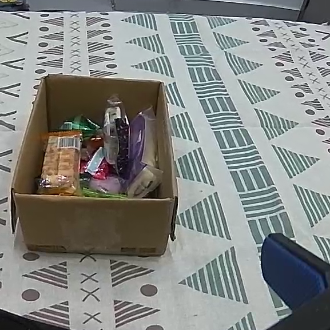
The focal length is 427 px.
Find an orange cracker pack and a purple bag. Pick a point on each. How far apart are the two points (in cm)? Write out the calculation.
Orange cracker pack: pixel (61, 163), depth ≈ 44.5 cm
Purple bag: pixel (135, 142), depth ≈ 48.9 cm
Offset in the image plane ≈ 8.2 cm
Depth offset = 48.9 − 44.5 = 4.4 cm
Total distance = √(offset in the image plane² + depth offset²) = √(8.2² + 4.4²) = 9.3 cm
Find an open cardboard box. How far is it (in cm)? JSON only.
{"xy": [96, 224], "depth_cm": 38.9}
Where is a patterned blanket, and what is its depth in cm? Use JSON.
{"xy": [271, 120], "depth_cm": 63.6}
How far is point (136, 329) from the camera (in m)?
0.378
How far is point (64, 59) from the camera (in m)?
0.719
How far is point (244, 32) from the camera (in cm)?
82.9
